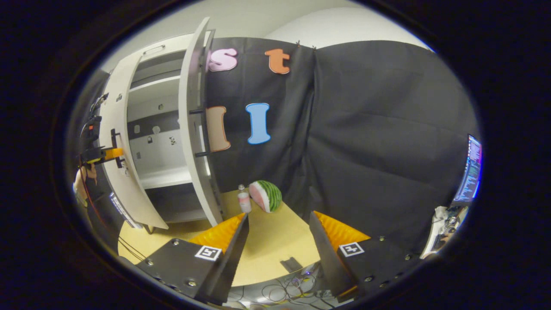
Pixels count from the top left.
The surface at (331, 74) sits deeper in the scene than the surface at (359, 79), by 3.5 inches.
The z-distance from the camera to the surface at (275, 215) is 14.6 inches.
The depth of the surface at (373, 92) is 11.2 inches.
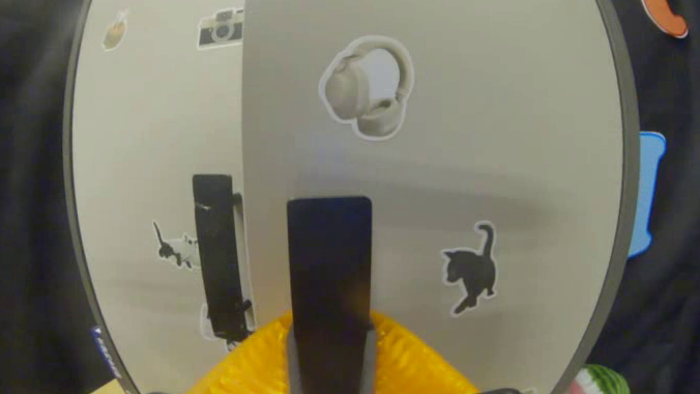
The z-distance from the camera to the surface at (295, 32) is 5.6 inches.
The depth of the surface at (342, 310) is 5.2 inches.
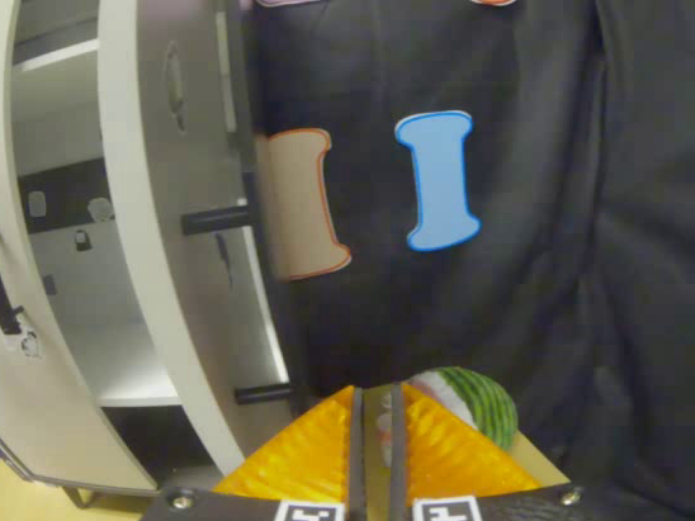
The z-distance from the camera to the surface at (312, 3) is 12.8 inches.
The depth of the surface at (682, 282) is 12.9 inches.
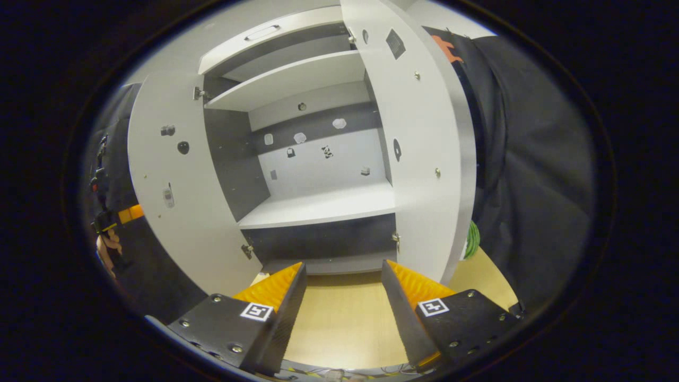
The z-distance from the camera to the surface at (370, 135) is 13.8 inches.
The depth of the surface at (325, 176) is 15.2 inches.
